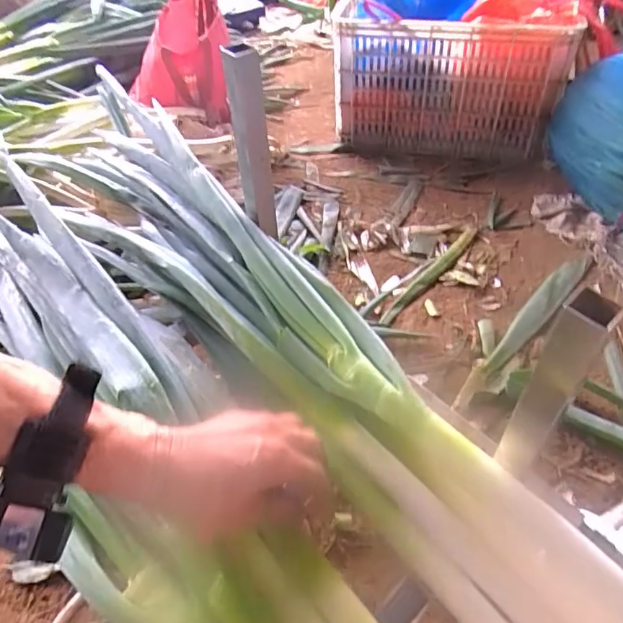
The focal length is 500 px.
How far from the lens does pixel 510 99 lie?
43.12 inches

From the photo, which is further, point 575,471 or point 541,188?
point 541,188

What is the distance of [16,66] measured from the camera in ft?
4.09

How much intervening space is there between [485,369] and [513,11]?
0.85 m

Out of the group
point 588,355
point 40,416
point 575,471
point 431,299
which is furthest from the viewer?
point 431,299

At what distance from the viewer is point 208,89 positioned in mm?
1093

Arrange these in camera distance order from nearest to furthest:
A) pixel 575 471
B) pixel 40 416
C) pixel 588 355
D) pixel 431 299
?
pixel 40 416
pixel 575 471
pixel 588 355
pixel 431 299

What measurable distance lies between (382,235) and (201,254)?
20.39 inches

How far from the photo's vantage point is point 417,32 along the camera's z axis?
40.82 inches

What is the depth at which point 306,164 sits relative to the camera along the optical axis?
1.24m

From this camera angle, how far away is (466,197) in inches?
43.15

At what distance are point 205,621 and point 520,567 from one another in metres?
0.23

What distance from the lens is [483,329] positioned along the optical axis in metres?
0.83

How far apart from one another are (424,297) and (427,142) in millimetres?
502

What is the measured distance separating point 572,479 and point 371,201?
680mm

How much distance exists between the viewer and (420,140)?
1199mm

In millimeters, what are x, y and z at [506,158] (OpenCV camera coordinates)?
(476, -372, 1181)

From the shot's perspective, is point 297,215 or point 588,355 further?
point 297,215

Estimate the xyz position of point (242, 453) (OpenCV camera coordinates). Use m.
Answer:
(-0.047, 0.098, 0.352)

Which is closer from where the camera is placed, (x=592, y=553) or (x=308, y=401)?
(x=592, y=553)

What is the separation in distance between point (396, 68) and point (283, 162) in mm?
348

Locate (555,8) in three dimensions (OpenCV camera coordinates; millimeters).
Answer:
(546, -679, 1063)

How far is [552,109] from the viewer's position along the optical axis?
1.09 m
